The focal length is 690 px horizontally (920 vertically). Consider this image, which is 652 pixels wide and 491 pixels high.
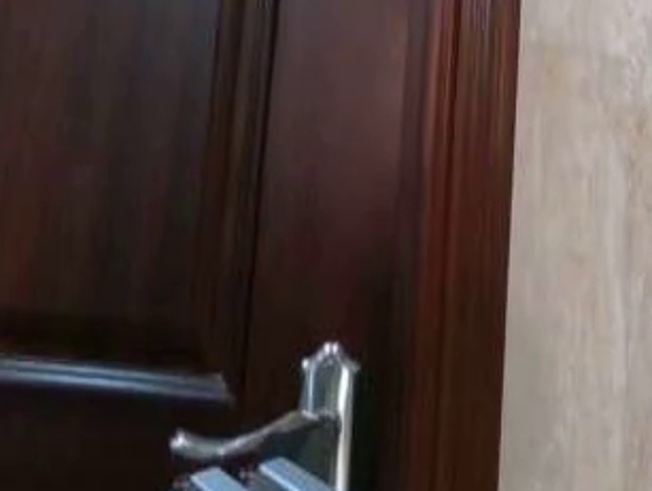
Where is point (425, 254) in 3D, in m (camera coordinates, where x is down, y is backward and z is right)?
(0.004, -0.446, 0.065)

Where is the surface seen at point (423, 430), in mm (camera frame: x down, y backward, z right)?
(87, -433, 62)

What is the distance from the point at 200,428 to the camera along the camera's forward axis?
566 mm

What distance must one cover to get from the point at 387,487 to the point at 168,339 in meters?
0.203

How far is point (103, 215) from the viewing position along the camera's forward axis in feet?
1.940

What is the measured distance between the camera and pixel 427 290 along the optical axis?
0.442 metres

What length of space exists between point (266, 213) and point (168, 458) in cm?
15.9

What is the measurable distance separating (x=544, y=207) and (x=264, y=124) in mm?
240

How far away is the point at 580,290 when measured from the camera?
0.449m

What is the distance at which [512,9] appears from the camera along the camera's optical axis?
44.2 cm

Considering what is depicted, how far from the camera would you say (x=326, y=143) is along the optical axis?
0.574 m

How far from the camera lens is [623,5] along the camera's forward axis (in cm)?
46.0

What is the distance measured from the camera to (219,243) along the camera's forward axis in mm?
579

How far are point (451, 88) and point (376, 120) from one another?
125mm

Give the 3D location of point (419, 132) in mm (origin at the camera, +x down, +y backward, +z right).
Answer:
(-57, -464, 63)

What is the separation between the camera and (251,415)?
22.17 inches

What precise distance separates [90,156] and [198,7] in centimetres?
12.4

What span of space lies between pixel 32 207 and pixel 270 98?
19.5cm
